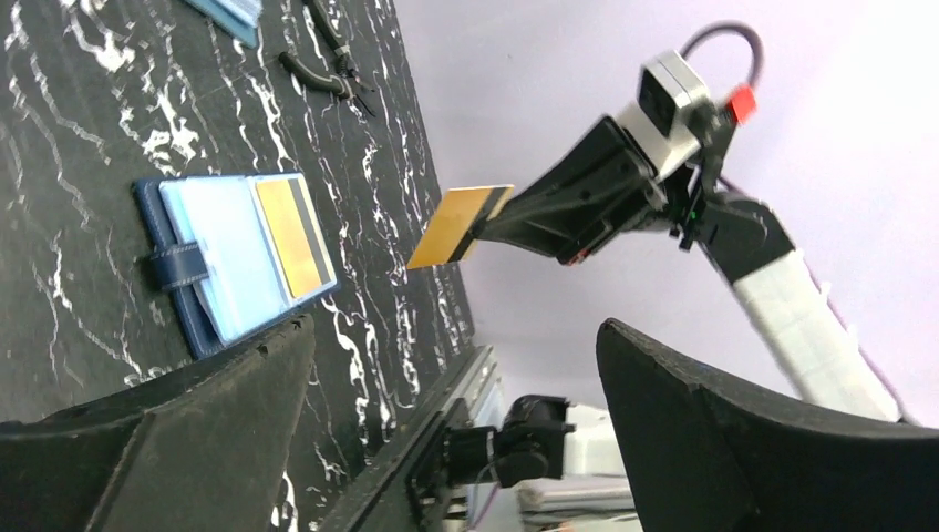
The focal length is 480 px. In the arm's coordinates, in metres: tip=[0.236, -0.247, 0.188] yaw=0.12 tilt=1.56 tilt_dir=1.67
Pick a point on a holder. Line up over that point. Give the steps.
Holder: at (210, 266)
Where the gripper would land: (55, 403)
Offset right in the picture ≈ 0.029 m
Offset up in the picture ≈ 0.091 m
Picture right, in the arm's axes = (cos(yaw), sin(yaw)) = (cos(0.12), sin(0.12)) = (0.993, 0.120)
Picture up, in the arm's axes = (-sin(yaw), cos(yaw)) = (-0.120, 0.993)
Move = offset right × picture right + offset up × picture up = 0.029 × (0.993, 0.120) + 0.091 × (-0.120, 0.993) = (0.018, 0.094) m
Target = tip + move = (0.236, -0.247) + (0.018, 0.094) = (0.254, -0.153) m
Distance to move = √(0.018² + 0.094²) = 0.096 m
Lined up already (within 0.02 m)? 0.096 ≥ 0.02, so no
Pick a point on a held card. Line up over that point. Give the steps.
Held card: at (457, 226)
Where the gripper would land: (55, 403)
Offset right in the picture ≈ 0.099 m
Offset up in the picture ≈ 0.143 m
Picture right, in the arm's axes = (cos(yaw), sin(yaw)) = (cos(0.12), sin(0.12)) = (0.993, 0.120)
Picture up, in the arm's axes = (-sin(yaw), cos(yaw)) = (-0.120, 0.993)
Move = offset right × picture right + offset up × picture up = 0.099 × (0.993, 0.120) + 0.143 × (-0.120, 0.993) = (0.081, 0.154) m
Target = tip + move = (0.236, -0.247) + (0.081, 0.154) = (0.317, -0.093) m
Distance to move = √(0.081² + 0.154²) = 0.174 m
Lined up already (within 0.02 m)? 0.174 ≥ 0.02, so no
